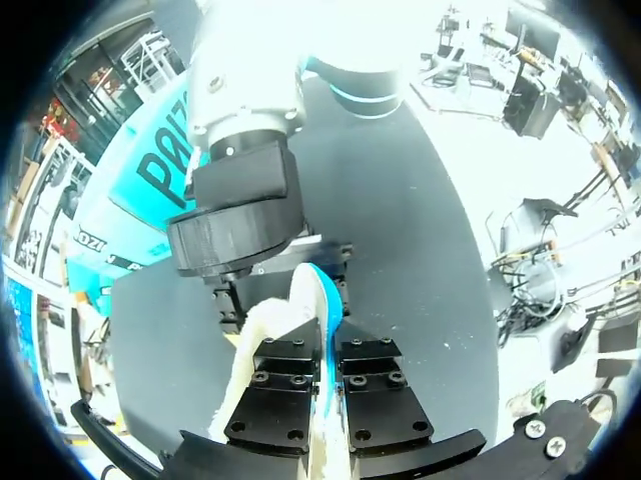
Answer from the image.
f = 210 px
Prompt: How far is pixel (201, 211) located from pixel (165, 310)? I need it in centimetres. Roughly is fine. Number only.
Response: 24

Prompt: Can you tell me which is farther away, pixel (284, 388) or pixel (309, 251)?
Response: pixel (309, 251)

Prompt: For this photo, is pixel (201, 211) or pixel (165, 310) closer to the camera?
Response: pixel (201, 211)

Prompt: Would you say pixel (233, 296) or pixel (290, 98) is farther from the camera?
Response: pixel (233, 296)

